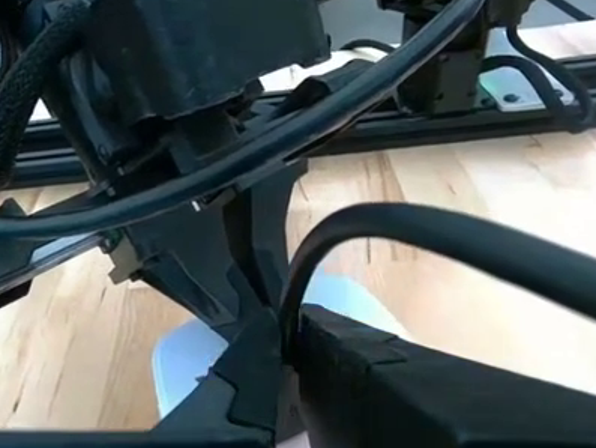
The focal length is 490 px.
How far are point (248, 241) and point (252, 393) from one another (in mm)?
98

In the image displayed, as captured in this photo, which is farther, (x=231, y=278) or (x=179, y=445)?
(x=231, y=278)

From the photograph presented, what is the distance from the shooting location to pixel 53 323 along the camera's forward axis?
318mm

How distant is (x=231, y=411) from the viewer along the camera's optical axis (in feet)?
0.194

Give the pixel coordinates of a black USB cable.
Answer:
(469, 242)

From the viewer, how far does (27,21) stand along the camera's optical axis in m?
0.122

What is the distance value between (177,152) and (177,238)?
3.3 centimetres

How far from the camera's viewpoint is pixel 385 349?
0.256ft

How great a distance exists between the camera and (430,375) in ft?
0.213

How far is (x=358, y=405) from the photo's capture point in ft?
0.218

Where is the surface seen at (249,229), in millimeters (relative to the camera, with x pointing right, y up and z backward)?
(-16, -2, -160)

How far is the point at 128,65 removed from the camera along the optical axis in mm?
115

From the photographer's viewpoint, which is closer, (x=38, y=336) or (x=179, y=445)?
(x=179, y=445)

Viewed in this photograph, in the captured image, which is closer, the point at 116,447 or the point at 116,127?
the point at 116,447

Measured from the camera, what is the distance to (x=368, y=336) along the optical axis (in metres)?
0.087

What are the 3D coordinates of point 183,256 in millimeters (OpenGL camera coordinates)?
(-37, -10, -154)

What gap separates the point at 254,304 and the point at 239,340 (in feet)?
0.279

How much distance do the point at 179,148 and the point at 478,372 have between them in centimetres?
9.3
